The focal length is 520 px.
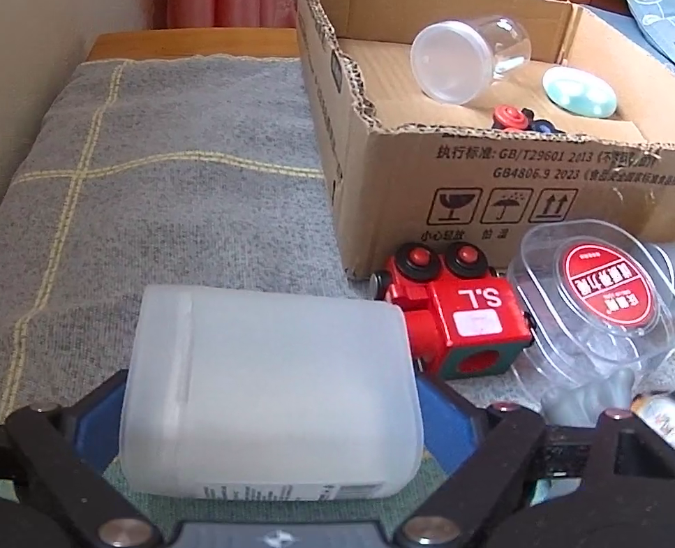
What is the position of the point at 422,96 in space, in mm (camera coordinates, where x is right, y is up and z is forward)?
(56, 112, 317)

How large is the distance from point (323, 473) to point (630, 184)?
0.603ft

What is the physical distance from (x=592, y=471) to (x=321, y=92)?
229mm

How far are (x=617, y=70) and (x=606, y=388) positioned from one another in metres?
0.311

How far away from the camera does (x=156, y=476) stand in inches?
4.31

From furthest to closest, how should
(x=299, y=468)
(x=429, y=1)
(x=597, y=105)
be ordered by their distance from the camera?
1. (x=429, y=1)
2. (x=597, y=105)
3. (x=299, y=468)

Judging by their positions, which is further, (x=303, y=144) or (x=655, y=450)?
(x=303, y=144)

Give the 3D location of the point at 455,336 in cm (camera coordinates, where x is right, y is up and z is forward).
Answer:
(4.2, -2.2, 18.0)

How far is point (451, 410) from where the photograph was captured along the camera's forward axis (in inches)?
4.53

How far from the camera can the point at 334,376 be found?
0.430 feet

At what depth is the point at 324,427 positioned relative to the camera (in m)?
0.123

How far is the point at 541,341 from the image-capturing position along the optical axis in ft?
0.604

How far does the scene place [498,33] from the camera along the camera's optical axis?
1.013 feet

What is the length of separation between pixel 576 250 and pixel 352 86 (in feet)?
0.369

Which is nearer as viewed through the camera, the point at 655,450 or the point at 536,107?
the point at 655,450

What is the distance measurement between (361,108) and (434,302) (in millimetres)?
74

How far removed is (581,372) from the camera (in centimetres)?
16.9

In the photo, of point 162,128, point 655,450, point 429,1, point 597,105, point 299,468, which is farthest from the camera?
point 429,1

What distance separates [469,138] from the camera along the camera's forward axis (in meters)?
0.175

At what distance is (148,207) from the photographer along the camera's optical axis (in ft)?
0.766

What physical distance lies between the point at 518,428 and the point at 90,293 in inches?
6.80

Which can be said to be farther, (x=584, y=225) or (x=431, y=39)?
(x=431, y=39)

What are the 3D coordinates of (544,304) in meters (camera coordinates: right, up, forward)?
(0.077, -0.012, 0.182)
